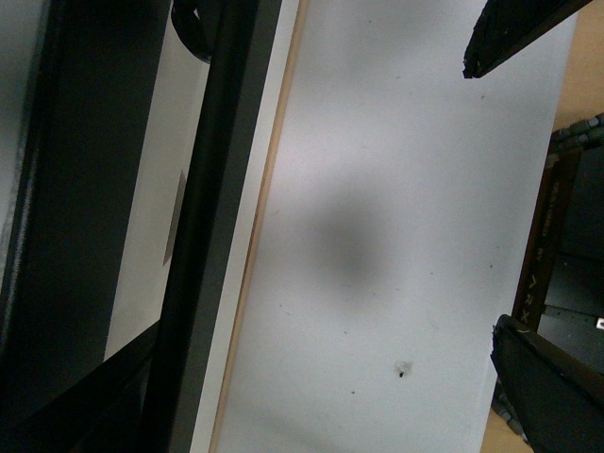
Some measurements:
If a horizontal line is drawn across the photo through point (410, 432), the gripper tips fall above it.
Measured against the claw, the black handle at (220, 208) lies left.
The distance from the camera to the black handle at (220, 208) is 7.0 cm.
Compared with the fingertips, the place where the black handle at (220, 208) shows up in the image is higher.
